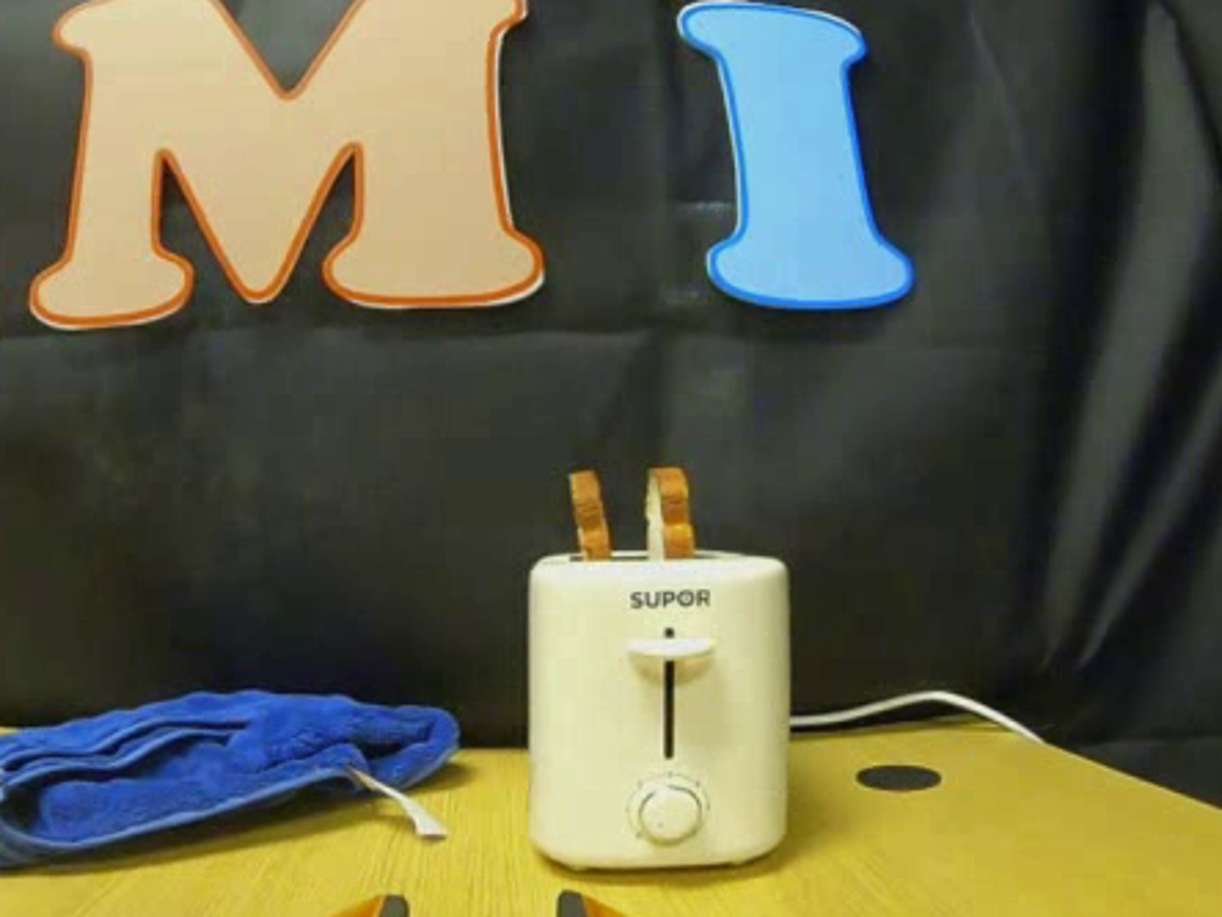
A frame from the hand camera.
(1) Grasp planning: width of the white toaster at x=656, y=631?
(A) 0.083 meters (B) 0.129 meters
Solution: B
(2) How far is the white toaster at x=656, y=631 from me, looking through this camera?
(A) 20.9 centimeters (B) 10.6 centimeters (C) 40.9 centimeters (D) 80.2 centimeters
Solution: C
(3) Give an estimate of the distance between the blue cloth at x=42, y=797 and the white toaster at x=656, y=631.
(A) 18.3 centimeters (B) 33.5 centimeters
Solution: B
